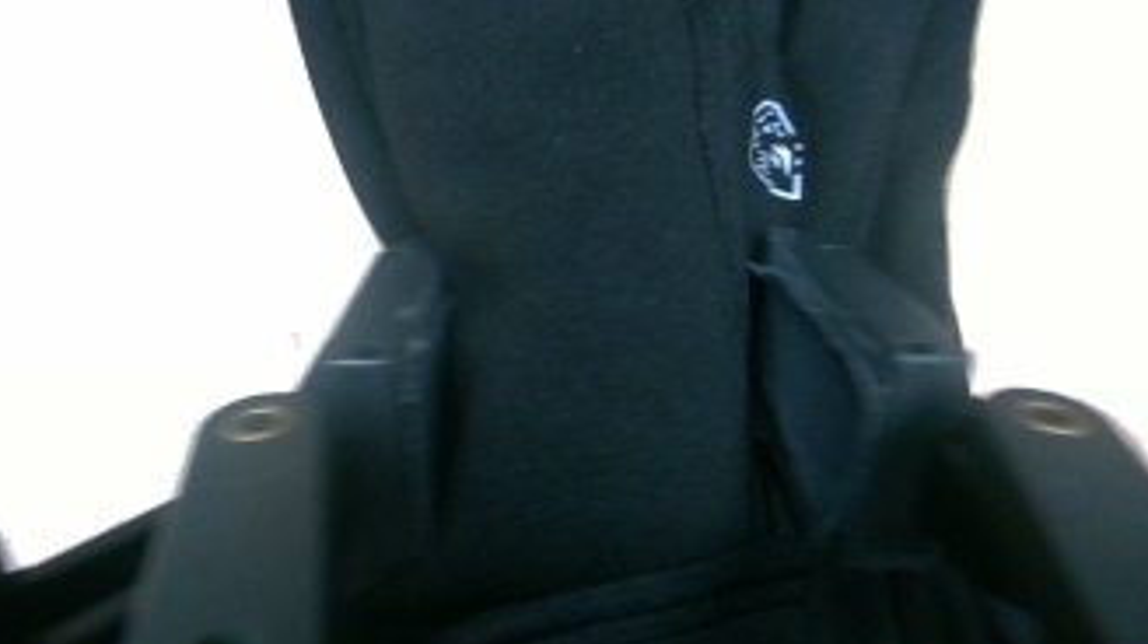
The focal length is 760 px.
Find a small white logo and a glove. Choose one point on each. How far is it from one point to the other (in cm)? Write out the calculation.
Small white logo: at (775, 152), depth ~ 10.7 cm
Glove: at (603, 236), depth ~ 9.8 cm
Gap in the image plane ~ 2.8 cm
Depth gap = 10.7 - 9.8 = 0.9 cm
Distance = sqrt(gap in the image plane**2 + depth gap**2) = sqrt(2.8**2 + 0.9**2) = 2.9 cm
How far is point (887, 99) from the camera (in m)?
0.111
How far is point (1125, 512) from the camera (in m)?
0.061
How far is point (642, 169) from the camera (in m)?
0.098
